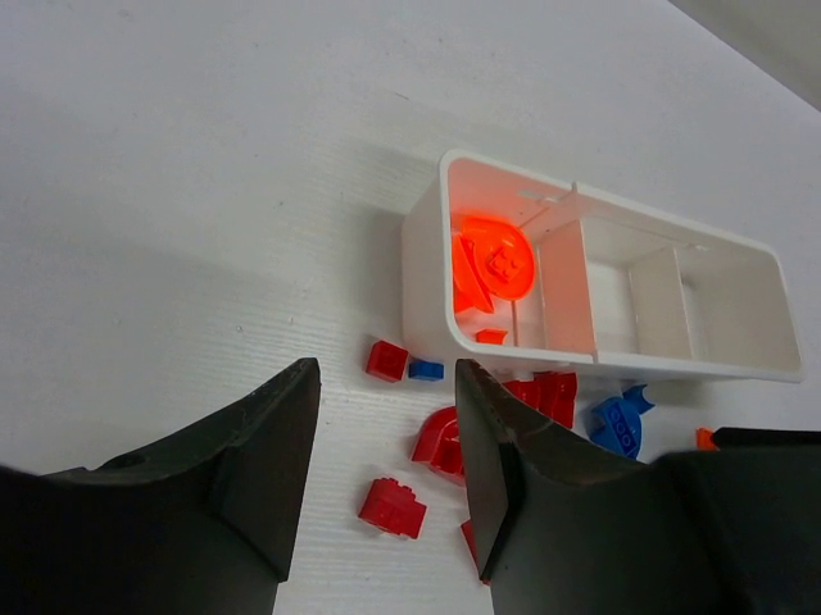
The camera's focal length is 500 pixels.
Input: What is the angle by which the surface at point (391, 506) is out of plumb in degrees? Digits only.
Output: 89
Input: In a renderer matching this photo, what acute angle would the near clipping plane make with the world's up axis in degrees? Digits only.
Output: 58
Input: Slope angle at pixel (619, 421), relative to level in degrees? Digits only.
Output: 3
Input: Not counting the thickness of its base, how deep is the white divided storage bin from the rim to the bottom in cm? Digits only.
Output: 6
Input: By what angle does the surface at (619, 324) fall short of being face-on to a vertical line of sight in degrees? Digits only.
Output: 2
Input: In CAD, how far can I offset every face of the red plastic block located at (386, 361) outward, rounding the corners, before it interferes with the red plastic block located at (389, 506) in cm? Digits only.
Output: 5
